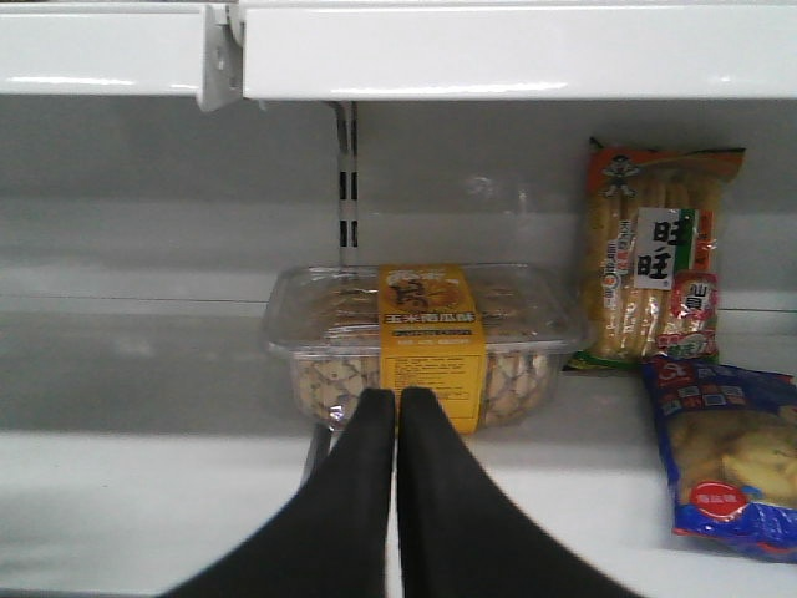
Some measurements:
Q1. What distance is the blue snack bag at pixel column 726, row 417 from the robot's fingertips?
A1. It's 39.8cm.

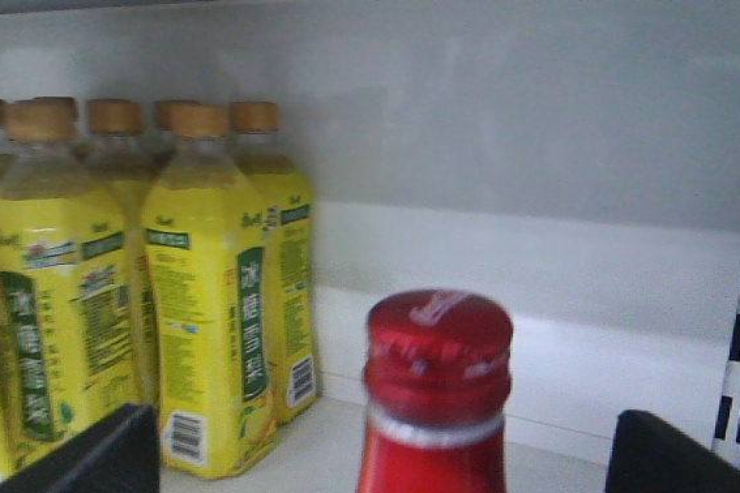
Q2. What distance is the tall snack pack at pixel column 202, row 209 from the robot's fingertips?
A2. It's 26.8cm.

